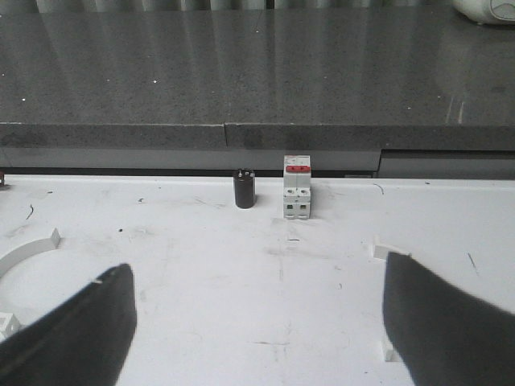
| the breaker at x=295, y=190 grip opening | 4cm |
